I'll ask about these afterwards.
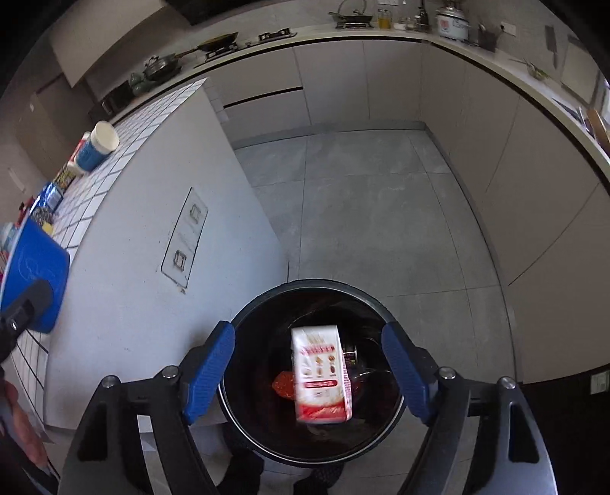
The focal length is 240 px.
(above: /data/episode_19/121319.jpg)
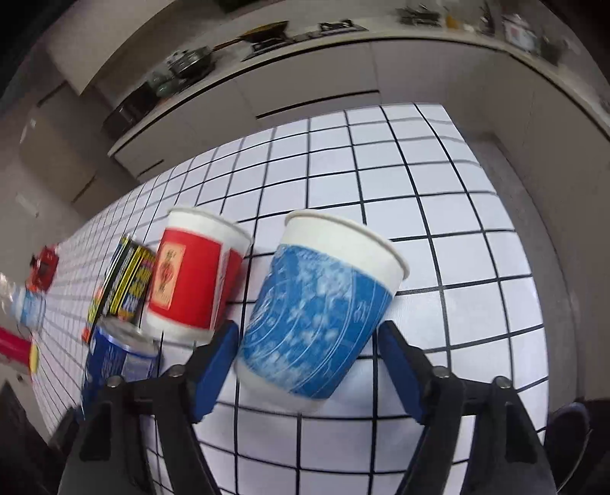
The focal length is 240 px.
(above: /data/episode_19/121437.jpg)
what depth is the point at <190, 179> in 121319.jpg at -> 39.8 centimetres
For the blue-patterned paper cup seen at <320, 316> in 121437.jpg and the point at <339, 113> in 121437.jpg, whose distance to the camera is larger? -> the point at <339, 113> in 121437.jpg
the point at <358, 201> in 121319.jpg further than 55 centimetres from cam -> yes
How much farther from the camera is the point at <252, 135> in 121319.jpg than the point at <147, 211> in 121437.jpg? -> 132.2 centimetres
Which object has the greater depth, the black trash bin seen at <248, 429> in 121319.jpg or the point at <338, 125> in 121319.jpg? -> the point at <338, 125> in 121319.jpg
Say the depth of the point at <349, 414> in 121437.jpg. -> 11.8 centimetres
